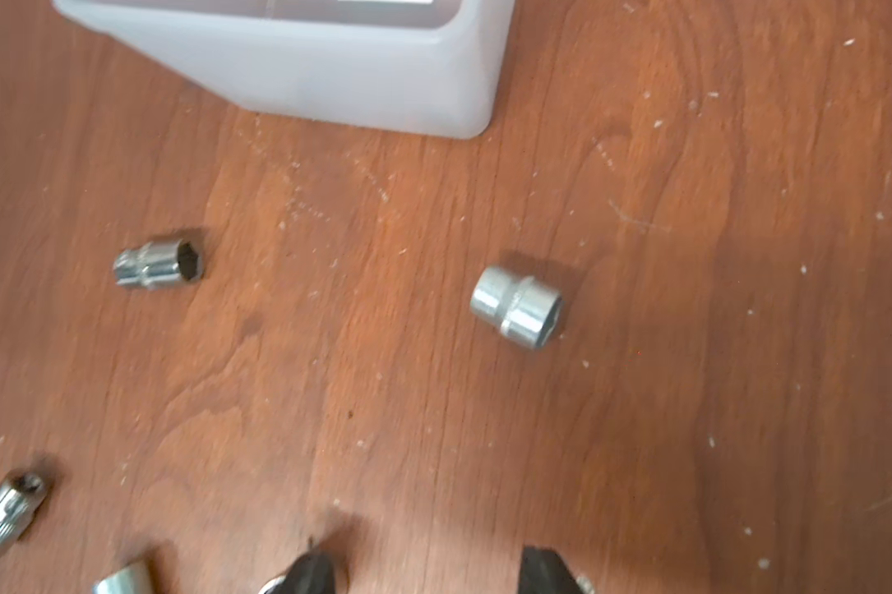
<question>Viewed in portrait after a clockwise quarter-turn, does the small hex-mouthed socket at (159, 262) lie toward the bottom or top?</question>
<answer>Top.</answer>
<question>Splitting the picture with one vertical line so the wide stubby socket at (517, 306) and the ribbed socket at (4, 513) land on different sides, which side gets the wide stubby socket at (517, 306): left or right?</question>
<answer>Right.</answer>
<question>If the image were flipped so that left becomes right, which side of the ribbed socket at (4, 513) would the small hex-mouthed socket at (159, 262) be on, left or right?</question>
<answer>Left.</answer>
